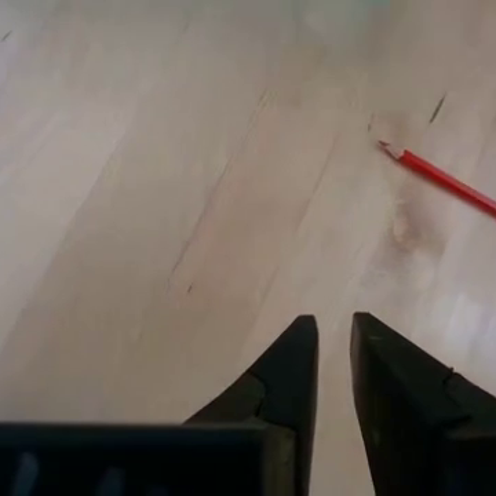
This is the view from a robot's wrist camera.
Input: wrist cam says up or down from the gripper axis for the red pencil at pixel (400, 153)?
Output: Up
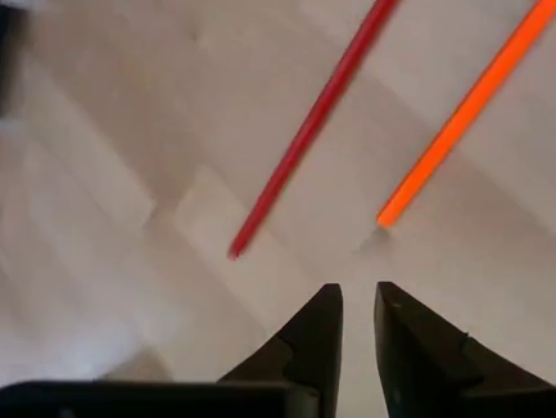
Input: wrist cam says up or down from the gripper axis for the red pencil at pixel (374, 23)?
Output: Up
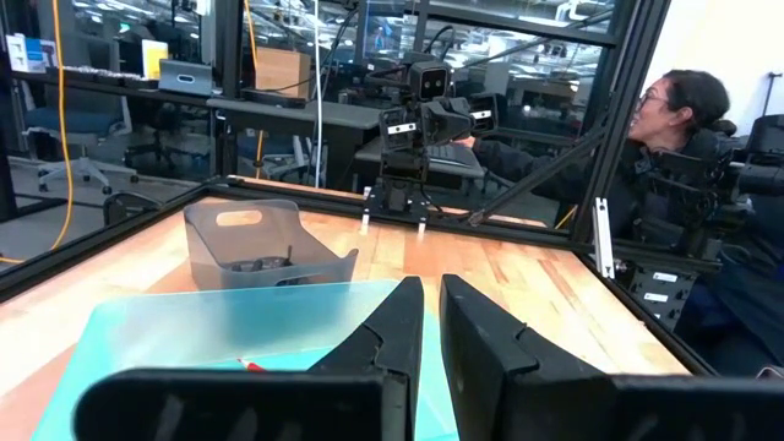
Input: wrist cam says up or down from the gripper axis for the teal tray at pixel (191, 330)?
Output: Down
